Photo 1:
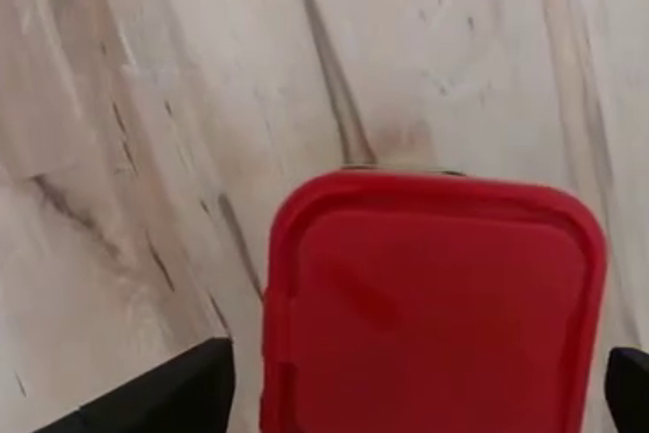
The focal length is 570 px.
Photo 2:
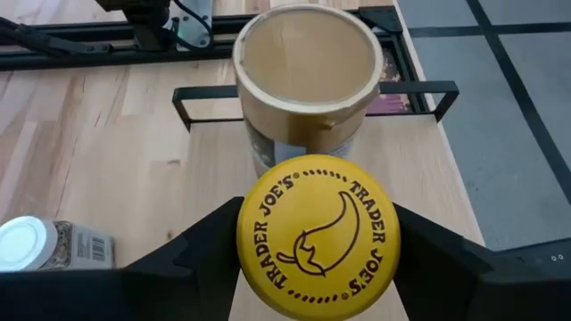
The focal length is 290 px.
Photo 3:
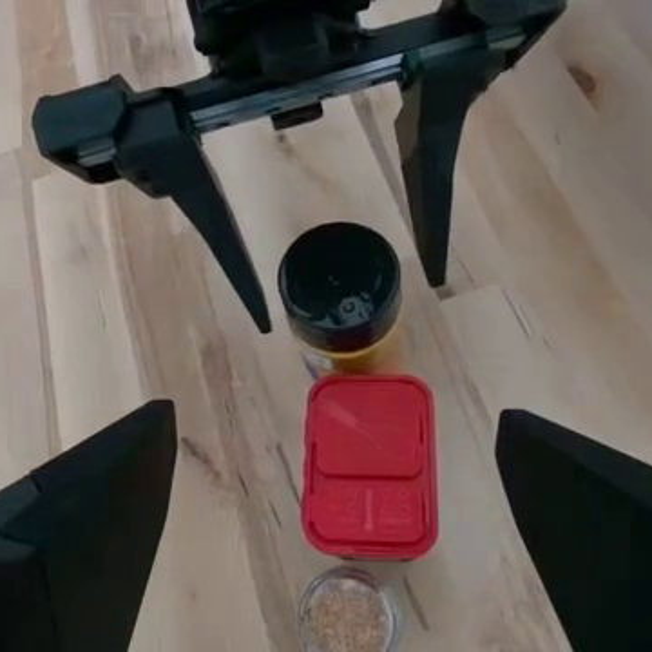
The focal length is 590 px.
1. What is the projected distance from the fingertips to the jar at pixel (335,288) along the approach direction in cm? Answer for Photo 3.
About 10.6 centimetres
